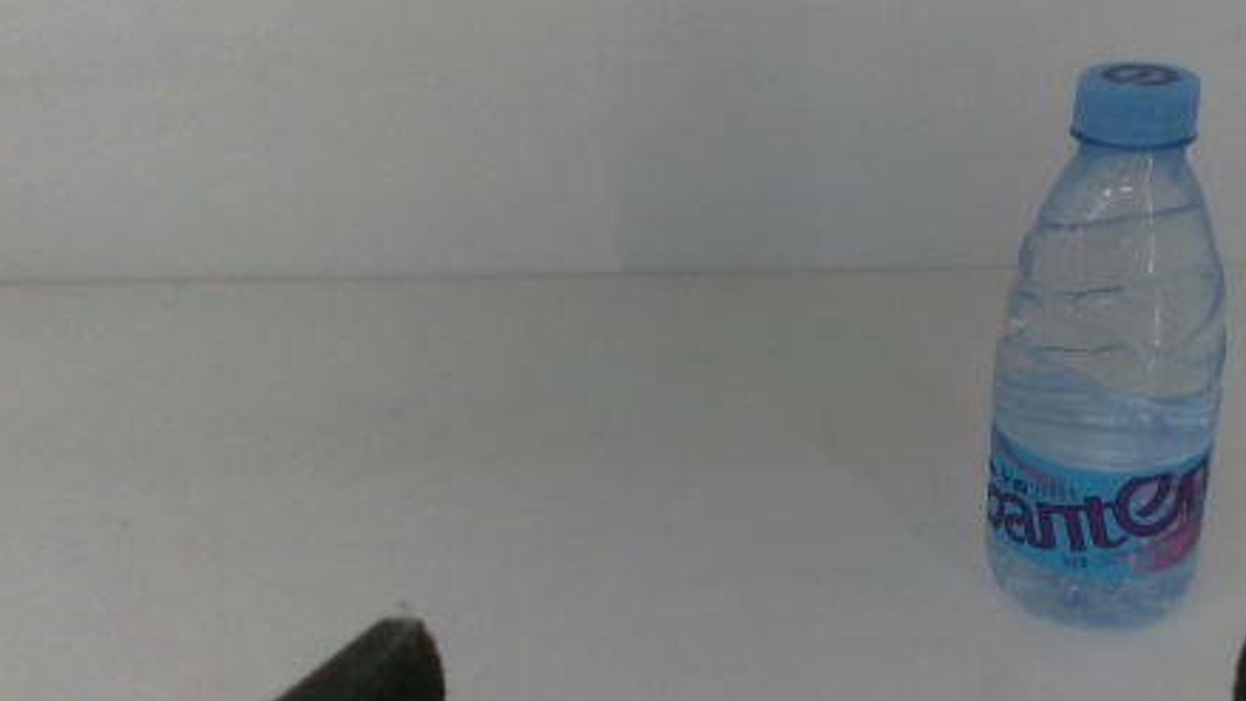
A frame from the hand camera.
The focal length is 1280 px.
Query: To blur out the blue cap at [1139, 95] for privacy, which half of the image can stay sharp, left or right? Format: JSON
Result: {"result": "left"}
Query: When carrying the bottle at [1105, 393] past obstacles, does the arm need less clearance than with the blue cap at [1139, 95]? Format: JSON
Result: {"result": "no"}
